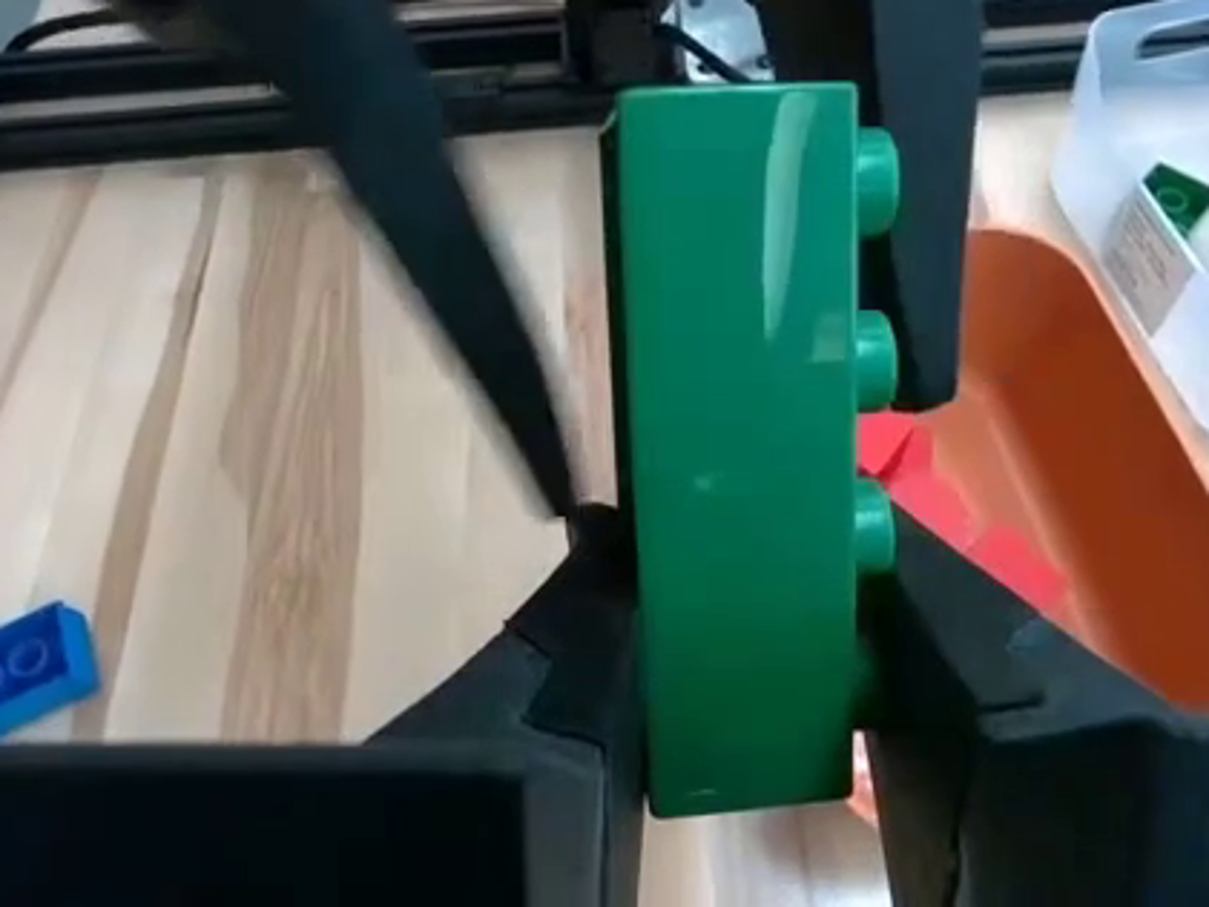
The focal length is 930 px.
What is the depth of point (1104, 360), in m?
0.34
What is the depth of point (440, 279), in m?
0.09
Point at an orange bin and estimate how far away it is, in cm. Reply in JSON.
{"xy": [1063, 460], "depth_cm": 36.6}
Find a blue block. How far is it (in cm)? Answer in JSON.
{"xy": [12, 675], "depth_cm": 33.9}
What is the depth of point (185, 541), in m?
0.39
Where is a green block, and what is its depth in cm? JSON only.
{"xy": [750, 179], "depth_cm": 7.7}
